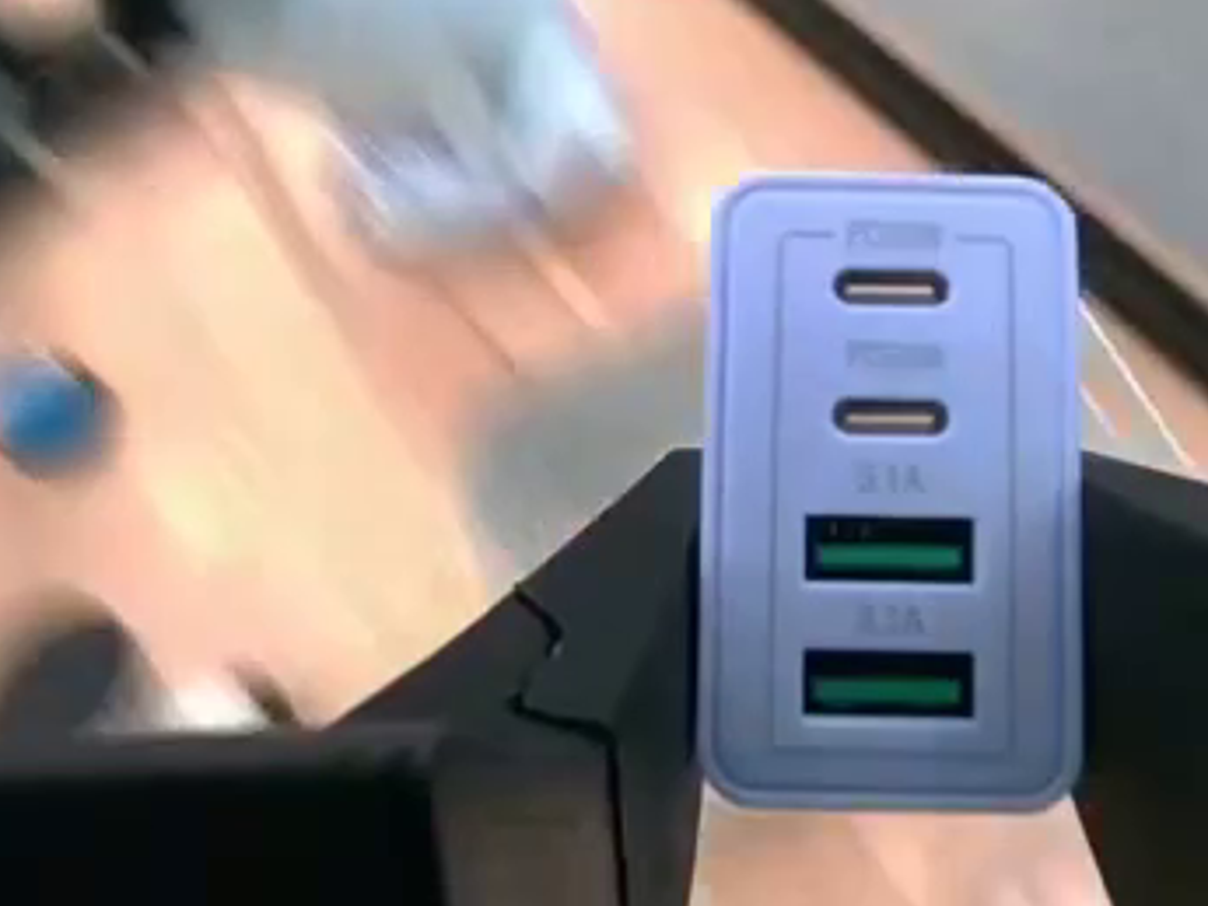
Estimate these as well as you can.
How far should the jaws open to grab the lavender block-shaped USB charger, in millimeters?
about 29 mm
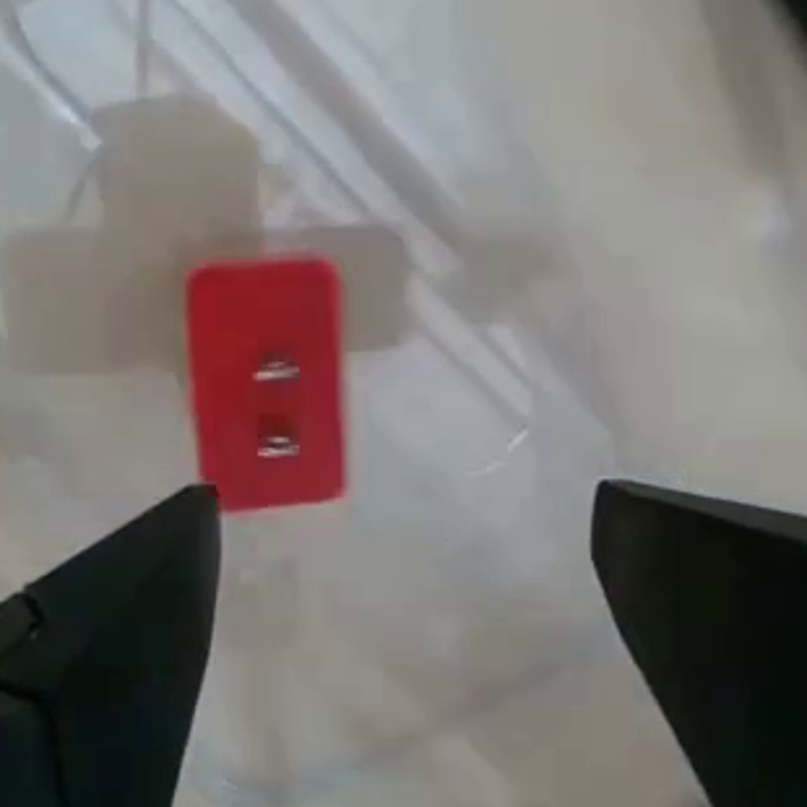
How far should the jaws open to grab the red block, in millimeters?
about 27 mm
